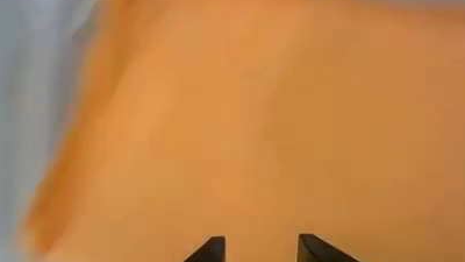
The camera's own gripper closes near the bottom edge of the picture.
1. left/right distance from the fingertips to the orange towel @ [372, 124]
Right by 0.044 meters.
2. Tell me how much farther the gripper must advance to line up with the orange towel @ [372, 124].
0.040 meters.
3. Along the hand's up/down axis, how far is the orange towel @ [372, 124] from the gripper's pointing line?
Up by 0.030 meters.
